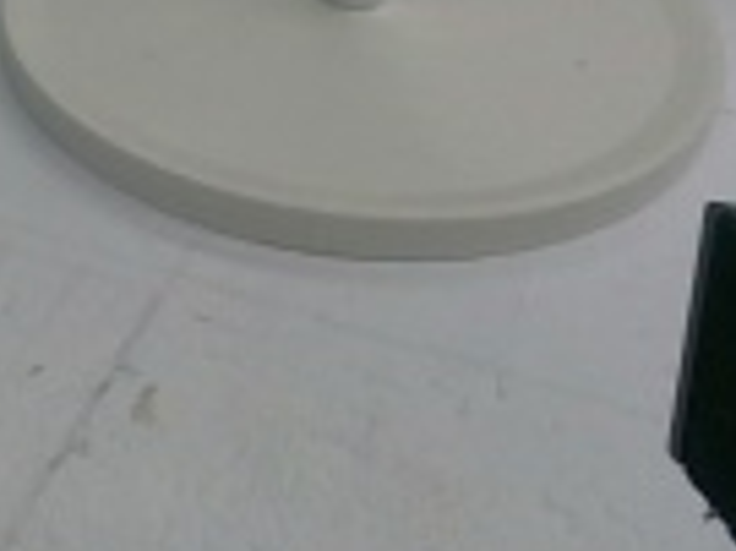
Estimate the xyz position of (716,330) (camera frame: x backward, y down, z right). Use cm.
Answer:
(-10.5, 0.4, 2.8)

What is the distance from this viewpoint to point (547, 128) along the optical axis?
1.036 feet

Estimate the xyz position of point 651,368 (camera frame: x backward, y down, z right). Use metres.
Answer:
(-0.273, 0.020, 0.059)

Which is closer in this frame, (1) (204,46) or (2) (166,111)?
(2) (166,111)

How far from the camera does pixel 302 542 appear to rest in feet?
0.735

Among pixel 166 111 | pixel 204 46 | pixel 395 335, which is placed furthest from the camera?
pixel 204 46

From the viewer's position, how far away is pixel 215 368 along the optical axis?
252 mm

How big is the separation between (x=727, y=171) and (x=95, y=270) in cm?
16.8

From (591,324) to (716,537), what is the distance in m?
0.056

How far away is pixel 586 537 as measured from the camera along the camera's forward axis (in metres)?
0.236

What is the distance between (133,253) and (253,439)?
0.060 m

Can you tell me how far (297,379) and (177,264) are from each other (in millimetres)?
43

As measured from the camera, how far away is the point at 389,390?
0.256 meters

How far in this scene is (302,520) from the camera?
0.746ft

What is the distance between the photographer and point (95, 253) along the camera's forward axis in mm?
272

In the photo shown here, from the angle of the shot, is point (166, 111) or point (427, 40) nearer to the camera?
point (166, 111)

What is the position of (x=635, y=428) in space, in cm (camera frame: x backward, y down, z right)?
(-25.8, 3.1, 5.2)

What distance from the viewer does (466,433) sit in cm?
25.0

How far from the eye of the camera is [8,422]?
23.2 centimetres

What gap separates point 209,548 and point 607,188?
5.42 inches

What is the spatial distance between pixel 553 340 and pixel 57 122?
0.132 metres

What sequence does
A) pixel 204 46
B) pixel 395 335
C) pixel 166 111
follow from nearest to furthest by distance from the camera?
pixel 395 335 < pixel 166 111 < pixel 204 46
